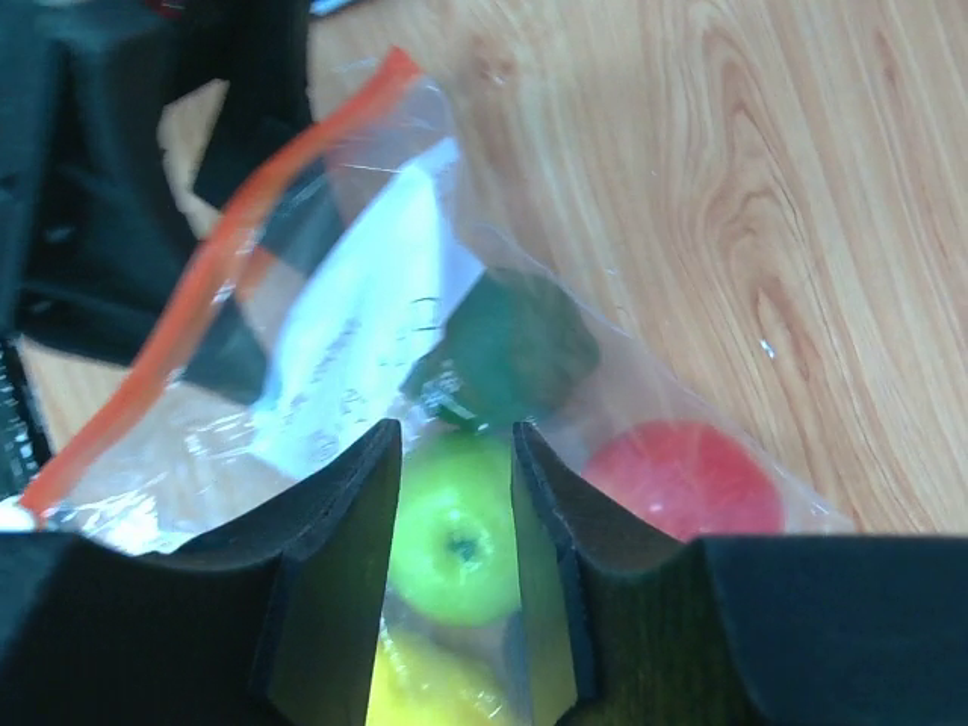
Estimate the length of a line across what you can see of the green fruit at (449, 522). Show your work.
Actual size: about 7.0 cm
Endpoints: (444, 436), (457, 625)
Size in the image = sqrt((457 - 444)^2 + (625 - 436)^2) = 189 px
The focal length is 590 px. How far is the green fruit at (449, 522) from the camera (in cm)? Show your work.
Distance from the camera = focal length * actual size / size in the image = 590 * 7.0 / 189 = 21.9 cm
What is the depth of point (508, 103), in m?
0.28
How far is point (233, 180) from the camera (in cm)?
22.9
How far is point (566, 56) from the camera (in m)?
0.28
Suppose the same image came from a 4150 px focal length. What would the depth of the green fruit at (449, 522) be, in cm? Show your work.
Distance from the camera = focal length * actual size / size in the image = 4150 * 7.0 / 189 = 153.7 cm
